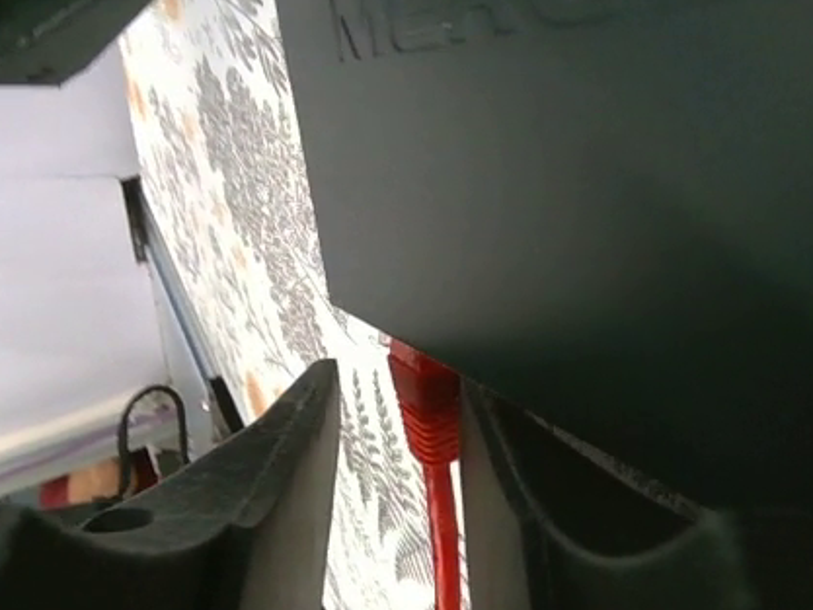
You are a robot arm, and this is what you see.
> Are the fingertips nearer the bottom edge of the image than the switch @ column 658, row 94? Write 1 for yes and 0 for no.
1
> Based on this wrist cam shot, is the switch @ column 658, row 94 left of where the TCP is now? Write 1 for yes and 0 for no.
0
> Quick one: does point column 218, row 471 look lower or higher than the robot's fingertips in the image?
lower
